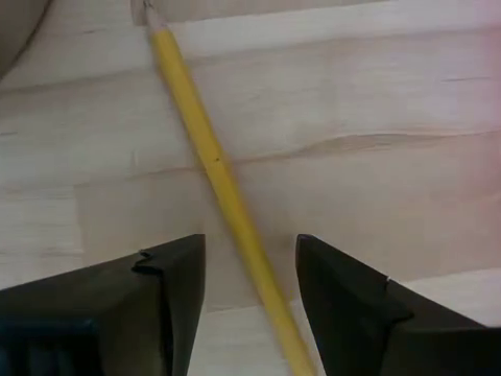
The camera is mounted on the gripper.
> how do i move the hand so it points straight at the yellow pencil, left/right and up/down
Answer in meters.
left by 0.023, then up by 0.061
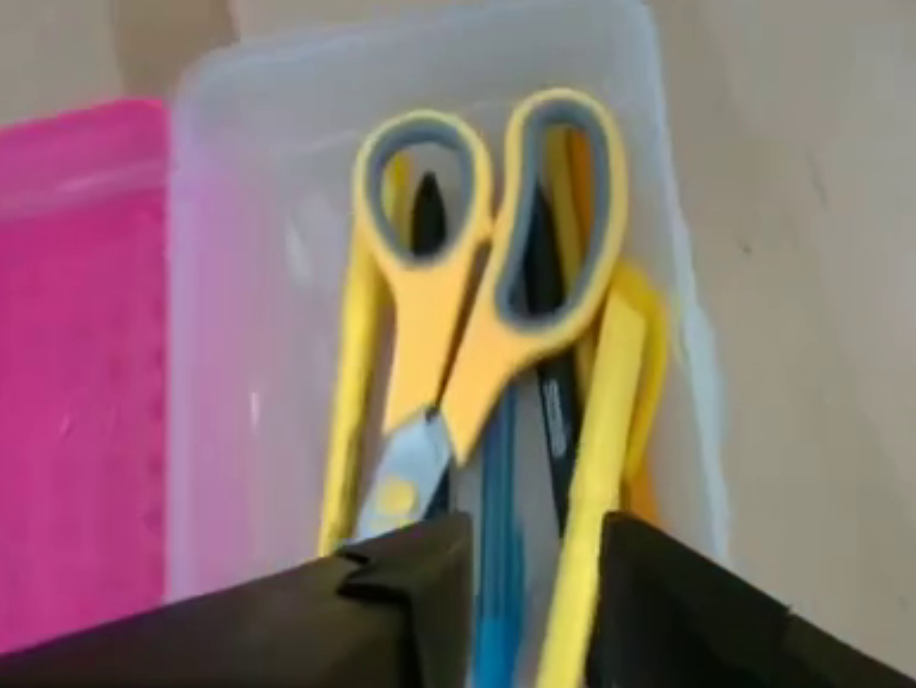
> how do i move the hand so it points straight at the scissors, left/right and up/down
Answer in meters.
left by 0.005, then up by 0.006
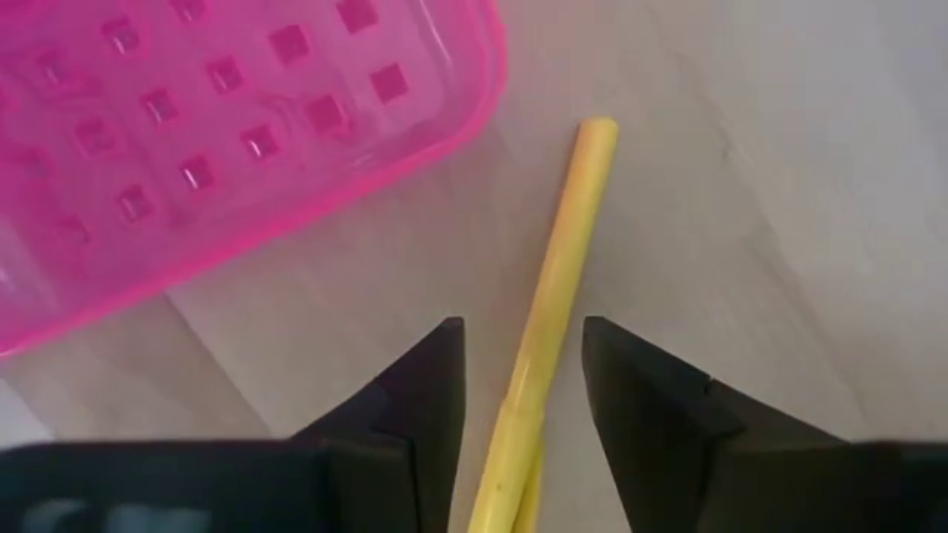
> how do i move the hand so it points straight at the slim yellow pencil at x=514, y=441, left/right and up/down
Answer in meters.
left by 0.000, then down by 0.032
